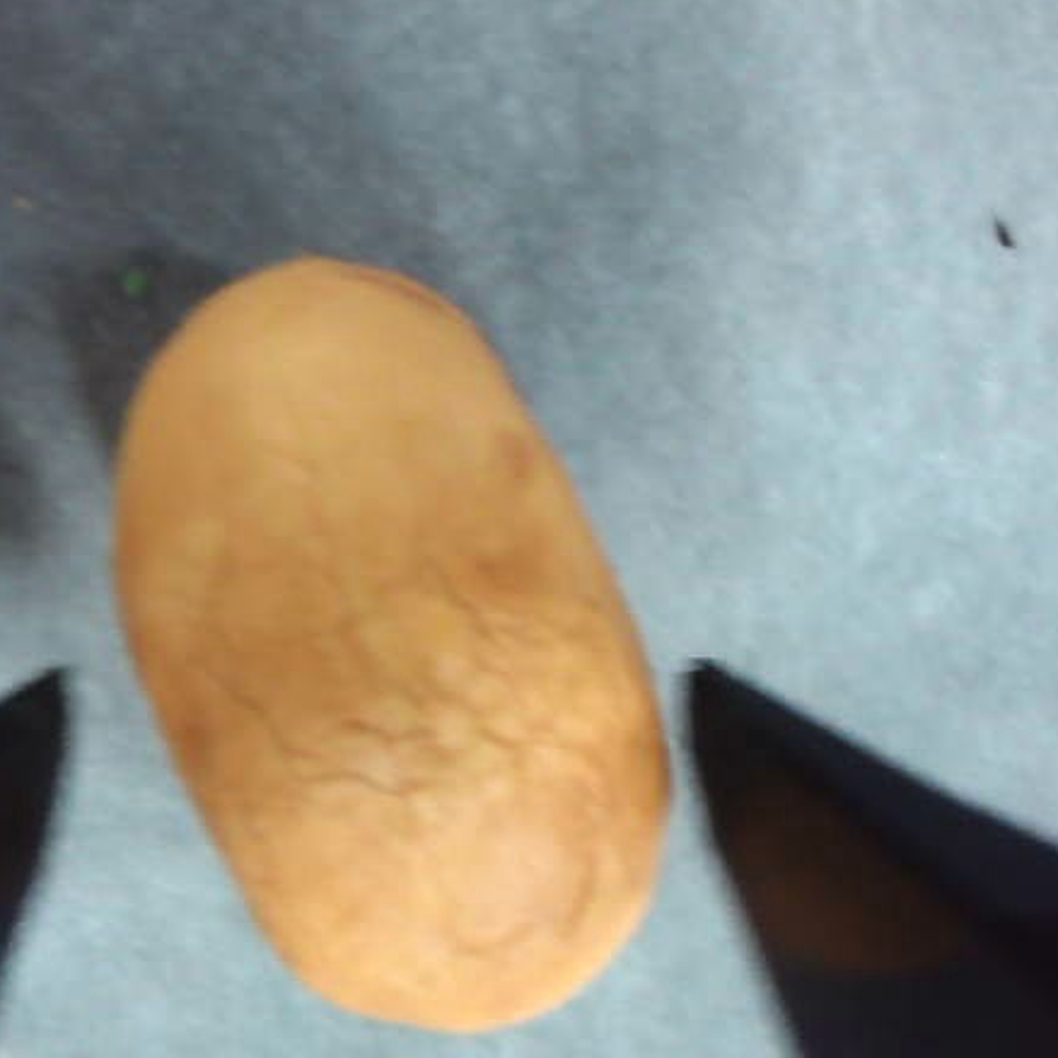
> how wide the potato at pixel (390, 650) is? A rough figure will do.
Something like 5 cm.
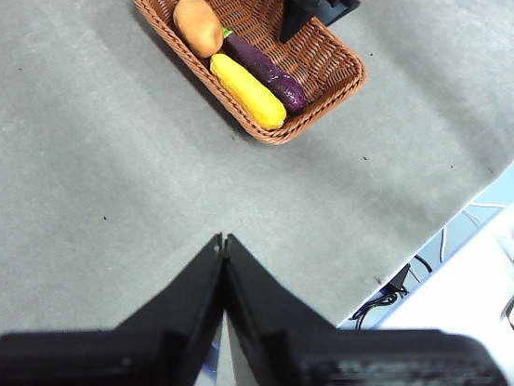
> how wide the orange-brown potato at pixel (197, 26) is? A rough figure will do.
Something like 6 cm.
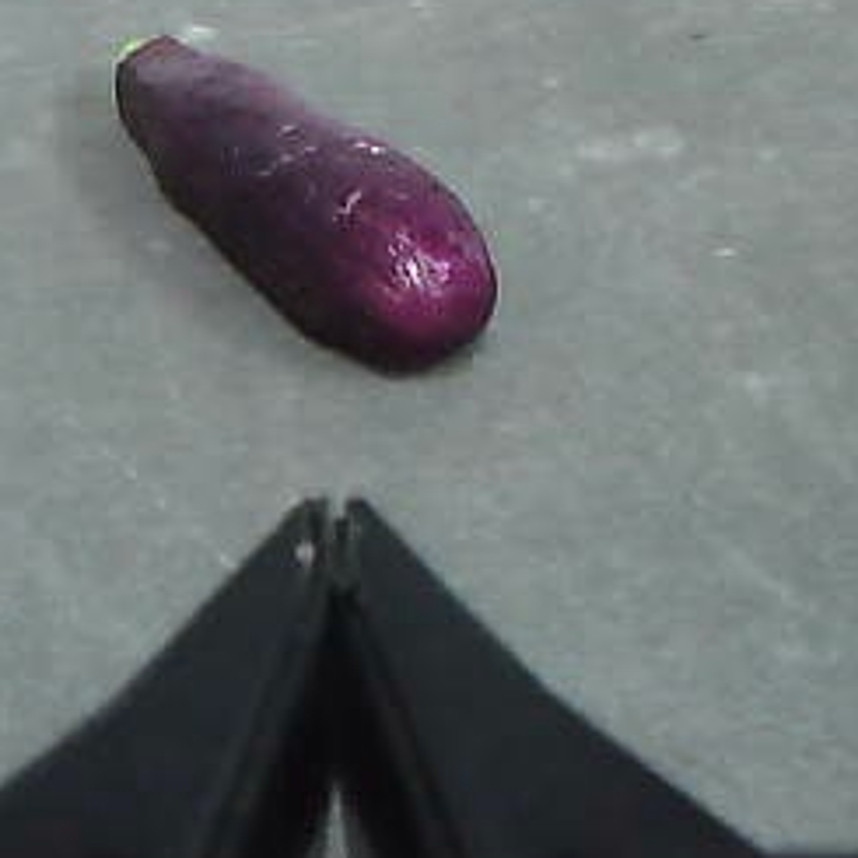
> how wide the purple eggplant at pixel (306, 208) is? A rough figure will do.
Something like 4 cm.
